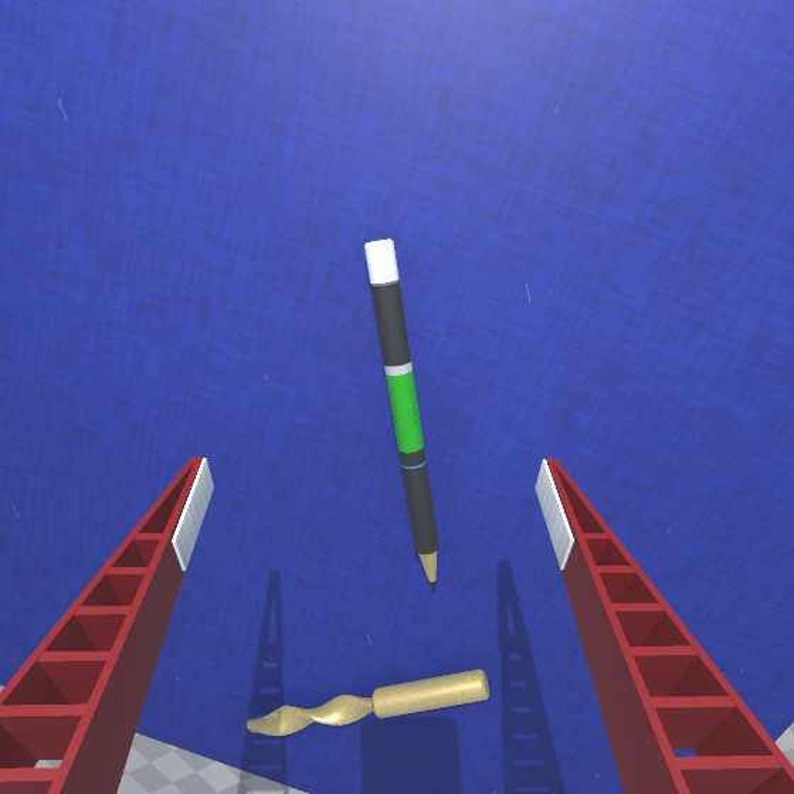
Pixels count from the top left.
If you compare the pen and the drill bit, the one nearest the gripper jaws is the pen.
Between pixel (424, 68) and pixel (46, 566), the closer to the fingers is pixel (424, 68).
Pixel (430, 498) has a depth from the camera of 8.4 in.
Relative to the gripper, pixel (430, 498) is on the right.
